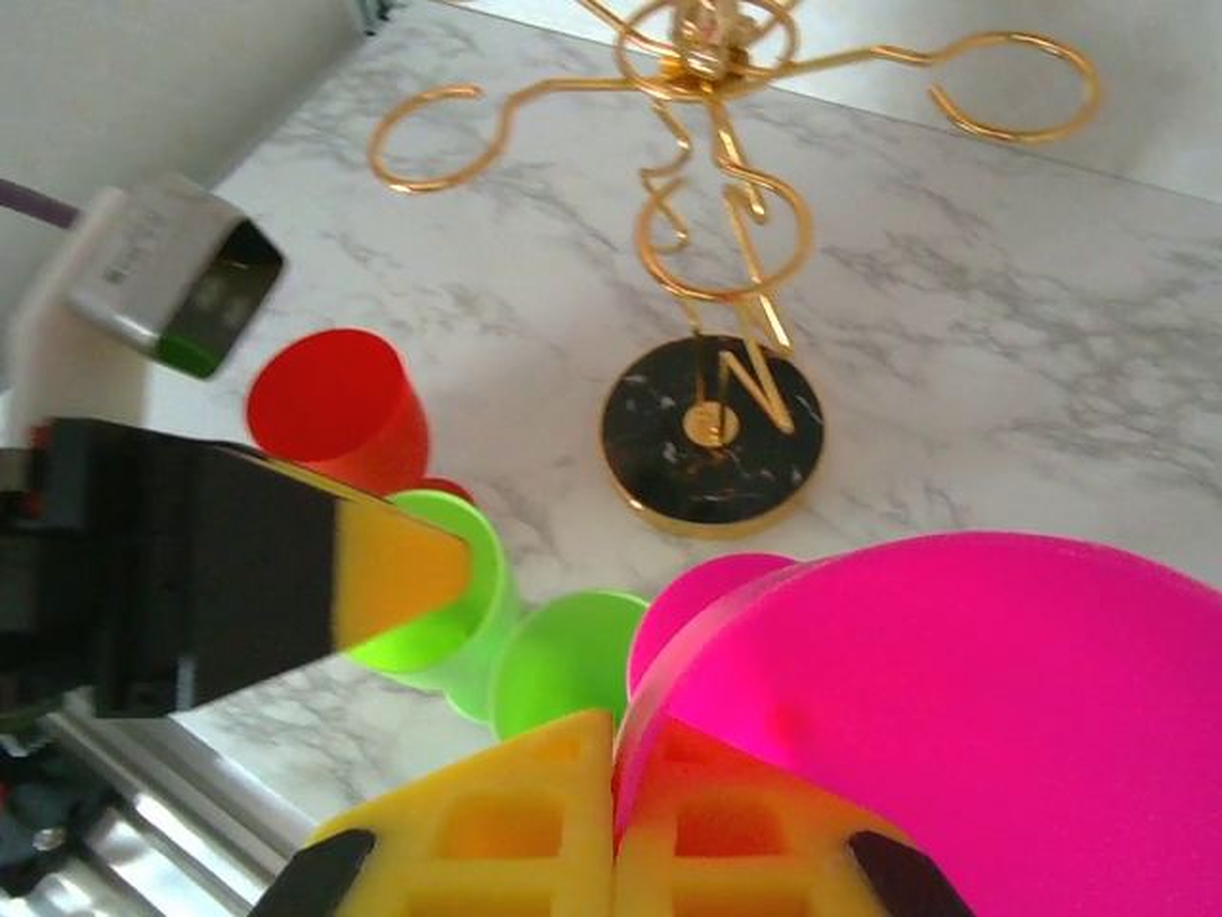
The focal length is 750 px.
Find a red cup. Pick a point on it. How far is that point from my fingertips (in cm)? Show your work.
Where the fingertips would meet: at (615, 755), depth: about 9.3 cm
Red cup: at (333, 405), depth: about 41.6 cm
Forward = object depth - fingertip depth = 41.6 - 9.3 = 32.3 cm
Right of the fingertips: about -15.5 cm
Down from the fingertips: about -6.9 cm
Straight-line distance = sqrt(forward^2 + right^2 + down^2) = sqrt(32.3^2 + (-15.5)^2 + (-6.9)^2) = 36.5 cm
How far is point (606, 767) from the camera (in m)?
0.076
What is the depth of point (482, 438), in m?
0.552
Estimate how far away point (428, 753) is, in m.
0.451
